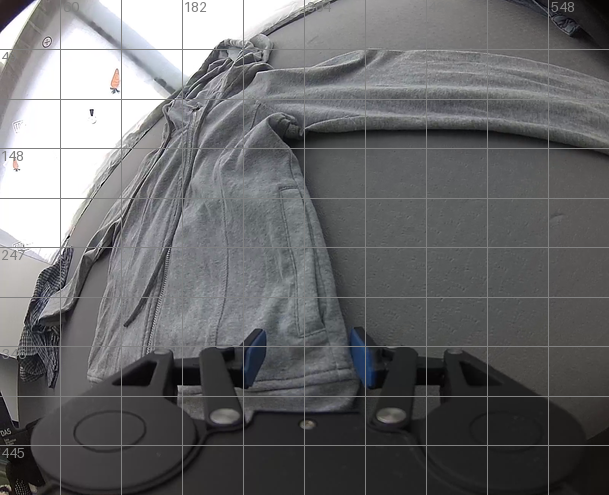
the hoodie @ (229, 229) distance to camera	23.2 cm
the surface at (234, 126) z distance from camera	28.4 cm
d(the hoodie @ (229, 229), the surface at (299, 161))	8.5 cm
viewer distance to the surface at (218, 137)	29.2 cm
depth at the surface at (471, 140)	16.4 cm
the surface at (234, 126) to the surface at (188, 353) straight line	23.9 cm
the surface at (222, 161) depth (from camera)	26.2 cm
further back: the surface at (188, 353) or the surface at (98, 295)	the surface at (98, 295)
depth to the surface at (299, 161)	23.7 cm
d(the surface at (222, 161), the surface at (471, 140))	22.5 cm
